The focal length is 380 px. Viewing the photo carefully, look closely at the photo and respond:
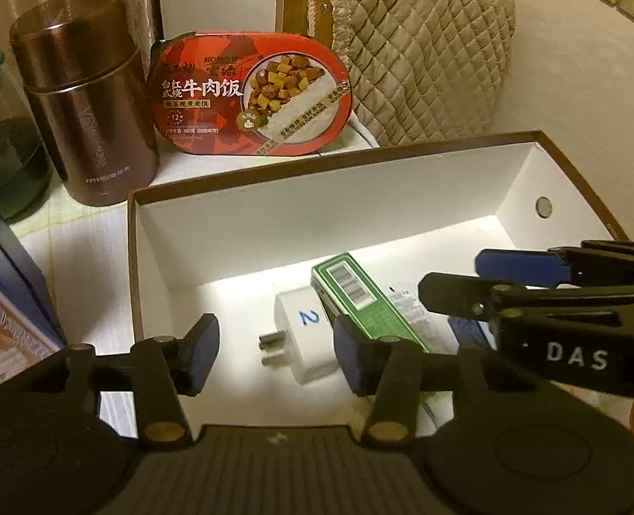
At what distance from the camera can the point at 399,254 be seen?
33.9cm

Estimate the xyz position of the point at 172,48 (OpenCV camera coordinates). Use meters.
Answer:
(-0.135, -0.199, 0.307)

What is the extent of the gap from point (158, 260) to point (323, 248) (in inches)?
5.19

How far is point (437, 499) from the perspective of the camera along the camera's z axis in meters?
0.047

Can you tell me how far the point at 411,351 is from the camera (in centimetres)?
10.0

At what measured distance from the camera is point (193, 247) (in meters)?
0.256

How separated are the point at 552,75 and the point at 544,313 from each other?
694 millimetres

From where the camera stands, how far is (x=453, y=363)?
9.4cm

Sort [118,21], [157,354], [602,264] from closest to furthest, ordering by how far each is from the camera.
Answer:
[157,354]
[602,264]
[118,21]

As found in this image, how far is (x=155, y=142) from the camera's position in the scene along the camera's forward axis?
354mm

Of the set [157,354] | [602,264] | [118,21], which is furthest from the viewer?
[118,21]

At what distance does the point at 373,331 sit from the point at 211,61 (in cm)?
28.0

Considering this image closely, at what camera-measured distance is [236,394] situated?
255mm

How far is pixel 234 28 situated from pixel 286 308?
0.513 metres

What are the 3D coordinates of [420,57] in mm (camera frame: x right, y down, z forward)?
(152, -278, 476)

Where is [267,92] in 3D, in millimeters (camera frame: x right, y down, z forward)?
(-46, -160, 345)

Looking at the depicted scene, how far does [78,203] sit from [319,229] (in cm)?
24.7

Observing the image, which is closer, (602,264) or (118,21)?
(602,264)

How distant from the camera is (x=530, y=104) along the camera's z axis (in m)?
0.647

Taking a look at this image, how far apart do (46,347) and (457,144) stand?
1.105 ft

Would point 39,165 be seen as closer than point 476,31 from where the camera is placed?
Yes

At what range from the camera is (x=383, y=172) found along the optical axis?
259 millimetres

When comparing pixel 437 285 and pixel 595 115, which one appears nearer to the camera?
pixel 437 285
